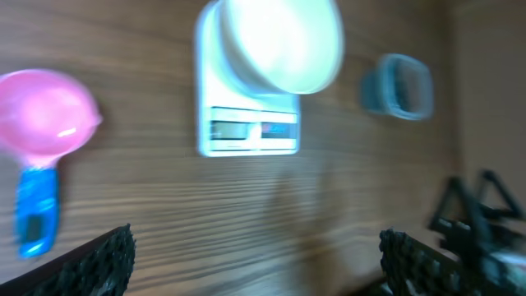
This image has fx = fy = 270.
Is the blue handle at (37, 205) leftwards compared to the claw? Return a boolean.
True

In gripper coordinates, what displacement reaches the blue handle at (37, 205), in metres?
Left 0.20 m, then down 0.07 m, then forward 0.11 m

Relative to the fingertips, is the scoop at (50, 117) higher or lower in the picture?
Higher

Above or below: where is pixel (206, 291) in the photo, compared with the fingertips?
Below

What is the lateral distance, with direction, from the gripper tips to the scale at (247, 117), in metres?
Left 0.02 m

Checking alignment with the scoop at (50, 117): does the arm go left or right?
Left

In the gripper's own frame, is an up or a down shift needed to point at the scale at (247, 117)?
Down

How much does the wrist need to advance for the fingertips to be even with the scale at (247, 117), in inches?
10 in

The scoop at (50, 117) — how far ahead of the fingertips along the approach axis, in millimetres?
159 mm

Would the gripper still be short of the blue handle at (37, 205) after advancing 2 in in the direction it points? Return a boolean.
True

